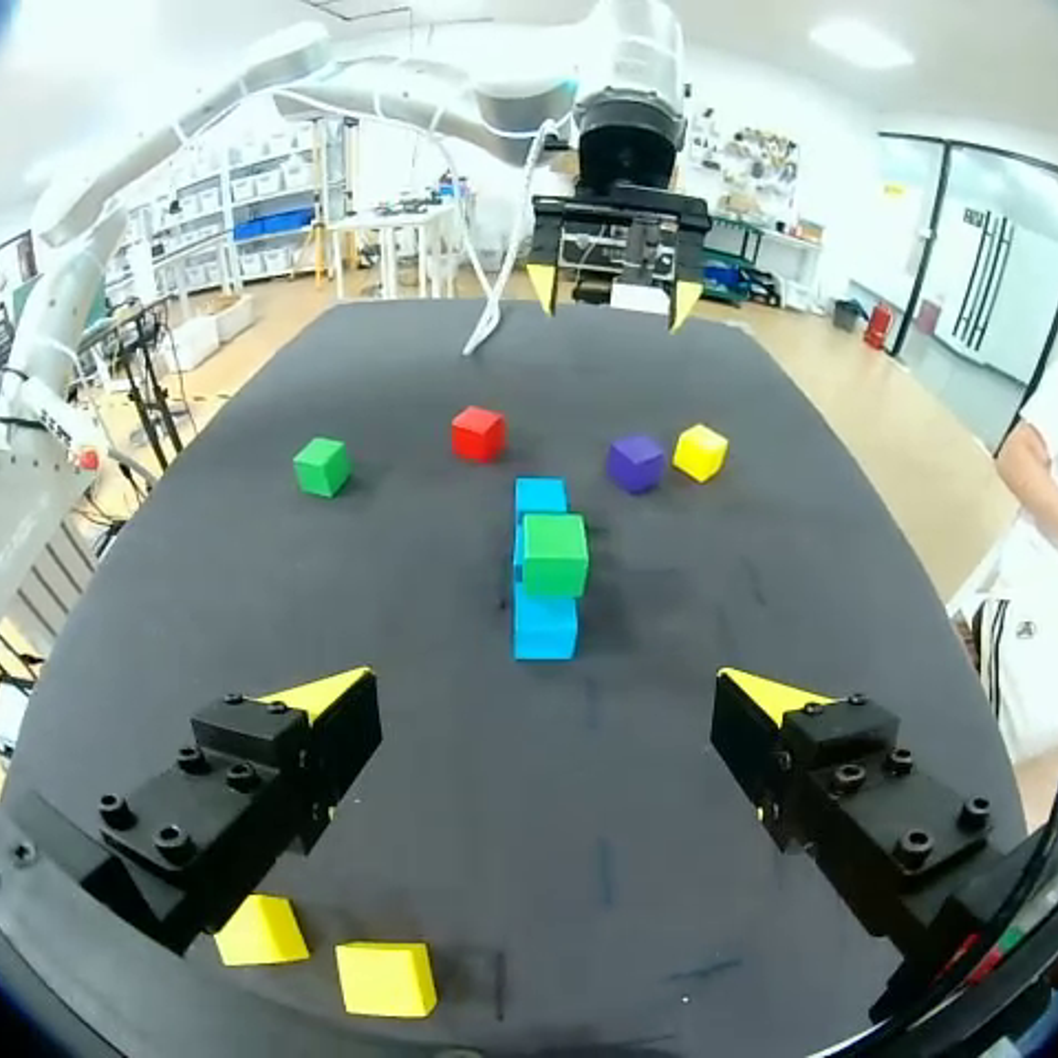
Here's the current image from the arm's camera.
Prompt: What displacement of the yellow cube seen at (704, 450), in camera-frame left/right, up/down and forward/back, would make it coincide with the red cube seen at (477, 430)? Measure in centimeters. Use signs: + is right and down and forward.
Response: -17.5, -1.2, -1.2

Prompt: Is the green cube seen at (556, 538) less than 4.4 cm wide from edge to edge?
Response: yes

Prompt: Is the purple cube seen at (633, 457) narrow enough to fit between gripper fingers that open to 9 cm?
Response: yes

